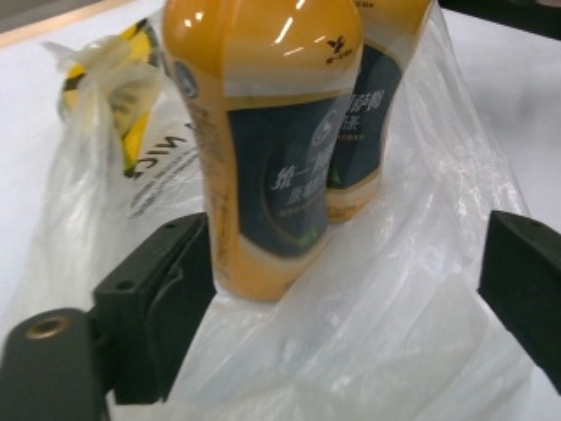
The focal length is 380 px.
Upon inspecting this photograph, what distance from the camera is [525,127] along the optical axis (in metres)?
0.291

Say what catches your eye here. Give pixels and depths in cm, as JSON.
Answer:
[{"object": "orange bottle", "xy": [277, 132], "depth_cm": 11.5}]

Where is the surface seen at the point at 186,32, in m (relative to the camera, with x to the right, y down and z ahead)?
(-0.024, -0.046, 0.100)

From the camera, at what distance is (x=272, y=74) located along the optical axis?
10.1cm

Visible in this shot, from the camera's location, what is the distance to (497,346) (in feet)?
0.572

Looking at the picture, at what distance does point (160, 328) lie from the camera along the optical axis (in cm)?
7.2

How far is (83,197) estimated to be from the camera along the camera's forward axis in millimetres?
210

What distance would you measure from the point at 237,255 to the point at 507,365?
135 millimetres

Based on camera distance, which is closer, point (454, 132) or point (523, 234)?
point (523, 234)

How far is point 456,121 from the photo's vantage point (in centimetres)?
29.2

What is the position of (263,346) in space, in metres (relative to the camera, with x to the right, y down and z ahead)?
(-0.007, 0.060, 0.170)

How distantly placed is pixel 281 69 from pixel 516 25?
1.545ft

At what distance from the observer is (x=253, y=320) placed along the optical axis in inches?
6.97

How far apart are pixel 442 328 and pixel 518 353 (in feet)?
0.120

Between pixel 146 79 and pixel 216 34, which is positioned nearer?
pixel 216 34

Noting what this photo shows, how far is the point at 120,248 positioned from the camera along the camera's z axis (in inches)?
7.98

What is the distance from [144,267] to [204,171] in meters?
0.071

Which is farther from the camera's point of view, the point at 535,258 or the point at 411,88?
the point at 411,88
